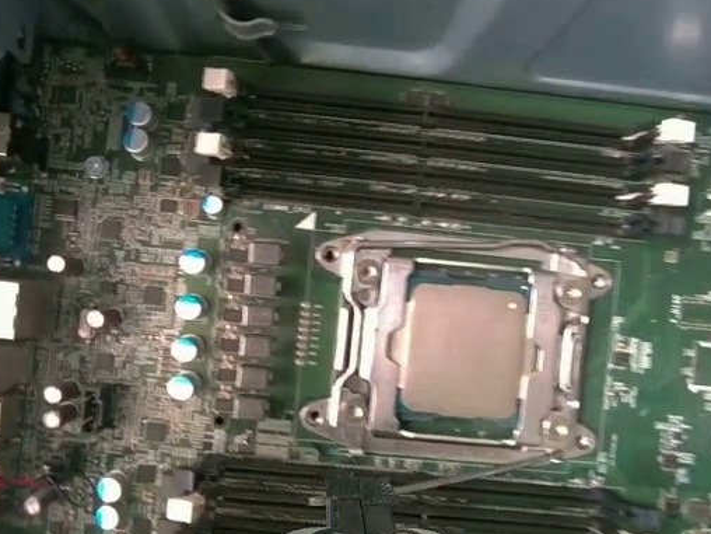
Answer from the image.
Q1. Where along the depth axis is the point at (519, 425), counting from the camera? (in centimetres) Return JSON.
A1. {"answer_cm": 19.1}

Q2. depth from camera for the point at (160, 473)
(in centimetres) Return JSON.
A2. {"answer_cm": 18.6}

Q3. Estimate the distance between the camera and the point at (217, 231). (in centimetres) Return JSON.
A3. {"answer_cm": 19.1}

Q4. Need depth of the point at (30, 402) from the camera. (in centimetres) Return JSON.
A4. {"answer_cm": 18.2}

